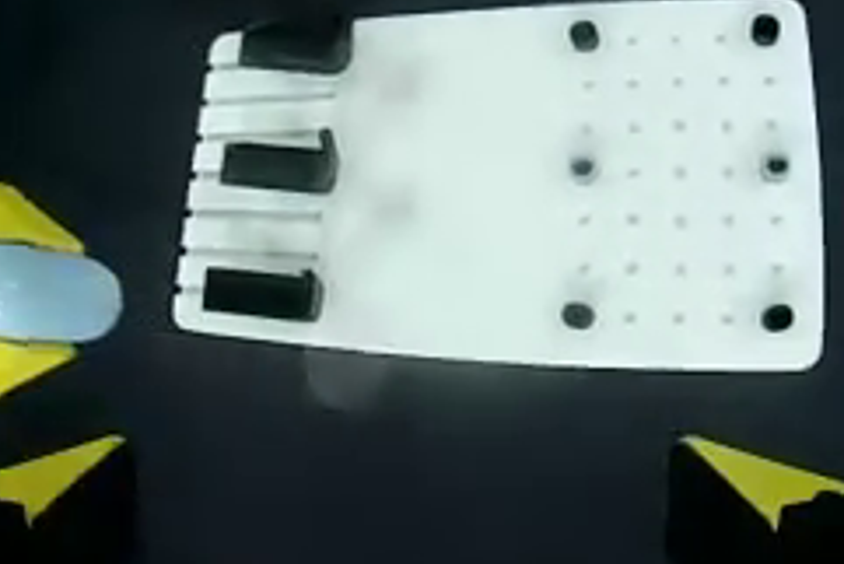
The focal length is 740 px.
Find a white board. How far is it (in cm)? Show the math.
Position in the image: (527, 180)
Endpoints: (500, 12), (500, 362)
Size in pixels = 362 - 12 = 350 px
Actual size ≈ 15.5 cm
Distance = focal length × actual size / size in pixels = 740 × 15.5 / 350 = 32.8 cm
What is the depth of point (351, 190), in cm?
33.7
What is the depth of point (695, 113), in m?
0.29
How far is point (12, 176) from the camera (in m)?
0.43
